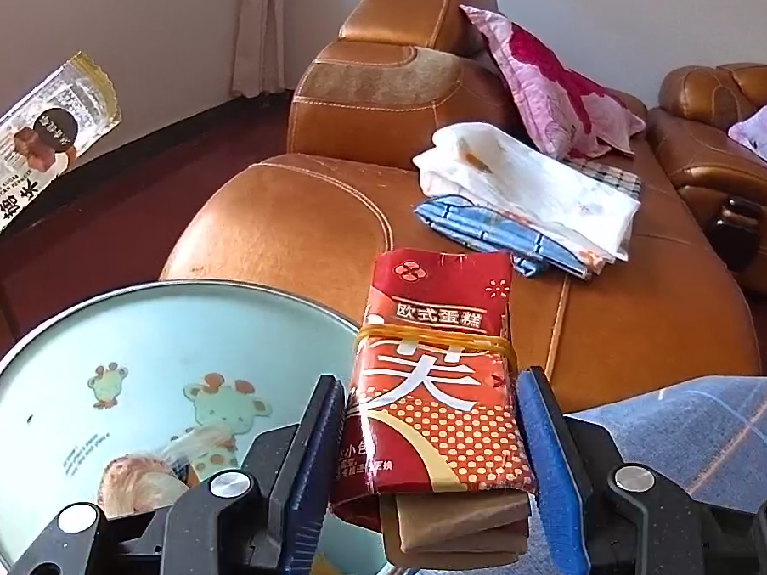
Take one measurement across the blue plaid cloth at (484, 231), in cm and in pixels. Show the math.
Physical span: about 28.0 cm
Edges: (424, 202), (584, 279)
Apparent span = sqrt((584 - 424)^2 + (279 - 202)^2) = 178 px
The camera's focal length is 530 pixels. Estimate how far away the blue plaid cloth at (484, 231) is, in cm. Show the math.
Distance from the camera = focal length * physical span / apparent span = 530 * 28.0 / 178 = 83.4 cm
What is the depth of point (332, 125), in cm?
106.6
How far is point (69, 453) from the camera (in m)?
0.239
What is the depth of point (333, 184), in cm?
92.8
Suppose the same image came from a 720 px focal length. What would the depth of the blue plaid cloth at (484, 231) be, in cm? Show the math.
Distance from the camera = focal length * physical span / apparent span = 720 * 28.0 / 178 = 113.3 cm
